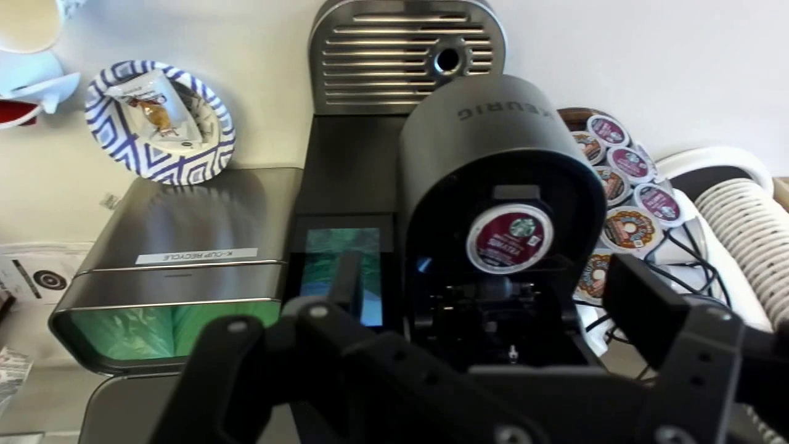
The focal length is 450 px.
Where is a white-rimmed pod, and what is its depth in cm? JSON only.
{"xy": [511, 238], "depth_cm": 26.2}
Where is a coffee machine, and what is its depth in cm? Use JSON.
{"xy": [351, 161], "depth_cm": 42.6}
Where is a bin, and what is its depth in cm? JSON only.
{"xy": [203, 229], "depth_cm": 49.3}
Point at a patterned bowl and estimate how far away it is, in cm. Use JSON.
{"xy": [219, 114], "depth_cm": 48.5}
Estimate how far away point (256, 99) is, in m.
0.515
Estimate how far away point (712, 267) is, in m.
0.407
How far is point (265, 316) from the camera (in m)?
0.429
